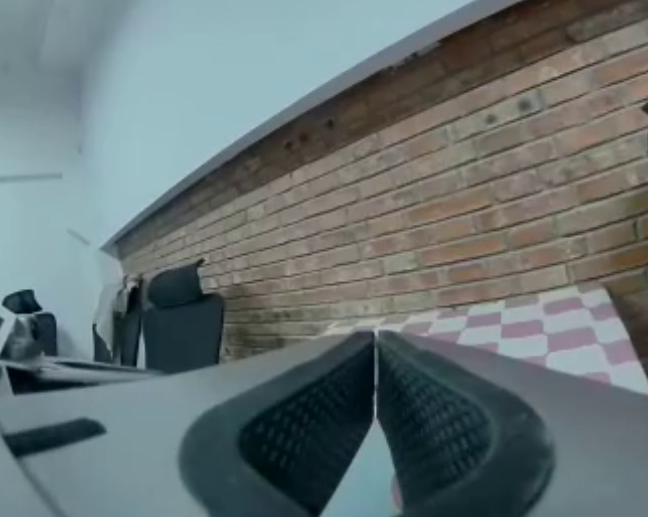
How much farther from the camera is pixel (278, 256) than pixel (469, 49), in millimetres? Number only. 591
Farther one, pixel (151, 264) or pixel (101, 228)? pixel (101, 228)
Find the distance between pixel (494, 115) and the camera. I need it in millimetres. Number only. 580
How far back from the lens is pixel (479, 184), in millimetres? Number only. 651
How far off is pixel (182, 296) from whoever took this picture, in millimetres? Number only. 1220
Estimate the real-world distance between pixel (151, 264) and pixel (494, 115). I need it in millimetres. Number only. 2114
